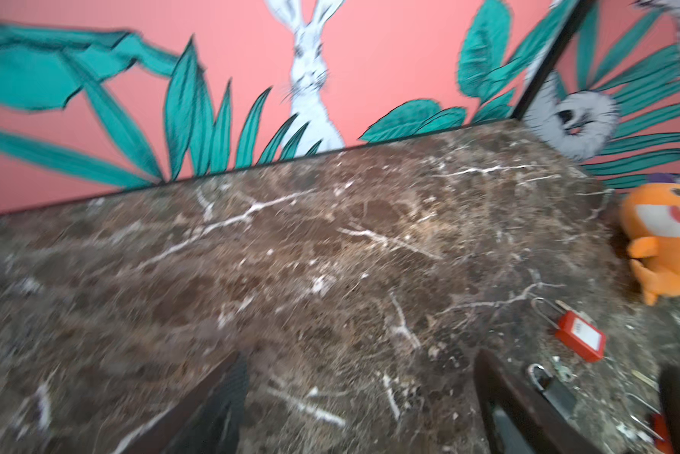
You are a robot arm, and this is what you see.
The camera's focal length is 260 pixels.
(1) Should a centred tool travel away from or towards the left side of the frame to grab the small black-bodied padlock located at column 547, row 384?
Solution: Away from
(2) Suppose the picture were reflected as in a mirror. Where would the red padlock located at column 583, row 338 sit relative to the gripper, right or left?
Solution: Left
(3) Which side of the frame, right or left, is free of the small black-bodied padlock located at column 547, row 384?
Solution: Left
